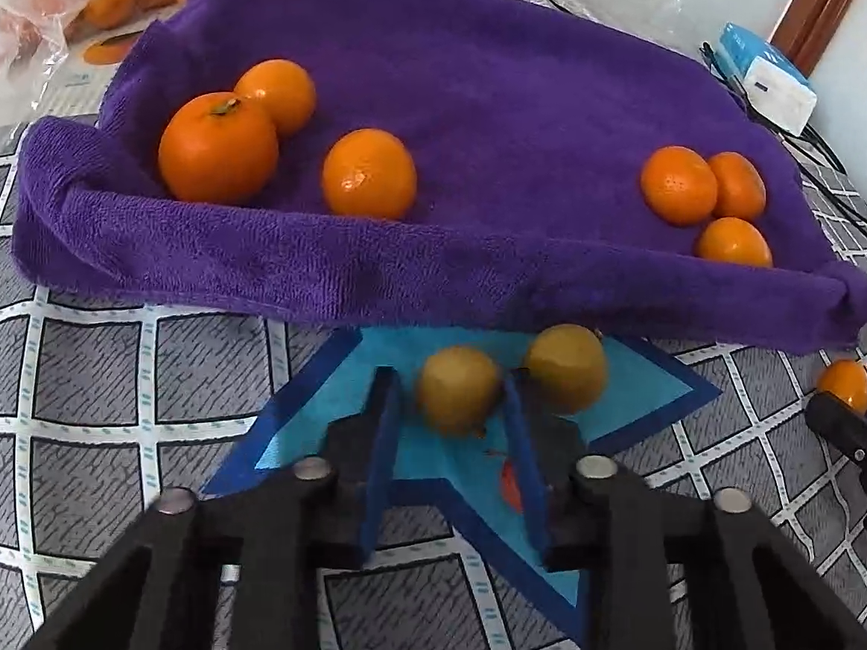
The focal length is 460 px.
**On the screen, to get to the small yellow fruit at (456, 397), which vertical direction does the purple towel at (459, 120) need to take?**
down

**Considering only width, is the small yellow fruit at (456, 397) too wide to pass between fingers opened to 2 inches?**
no

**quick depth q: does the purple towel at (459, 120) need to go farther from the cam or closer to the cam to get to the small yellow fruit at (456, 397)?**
closer

